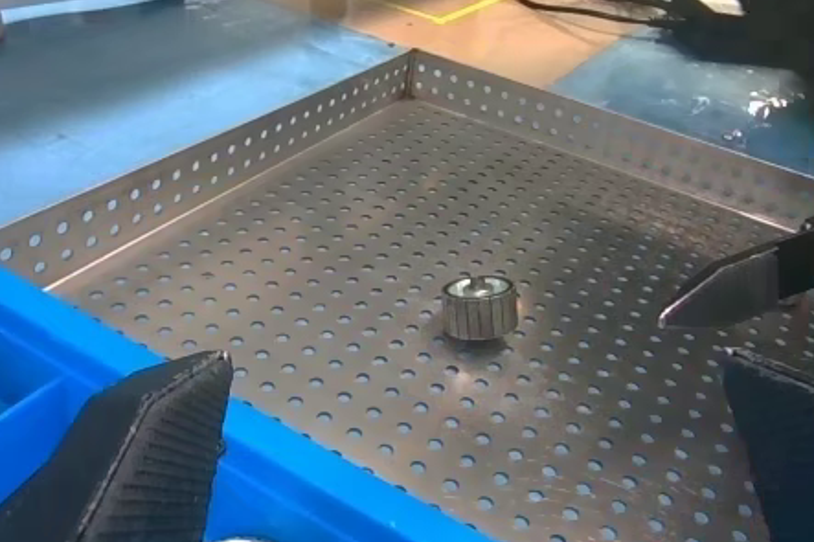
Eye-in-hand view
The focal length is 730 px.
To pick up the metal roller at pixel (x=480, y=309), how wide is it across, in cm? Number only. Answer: 3.5
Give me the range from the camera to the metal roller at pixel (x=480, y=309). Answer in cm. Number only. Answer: 33.0
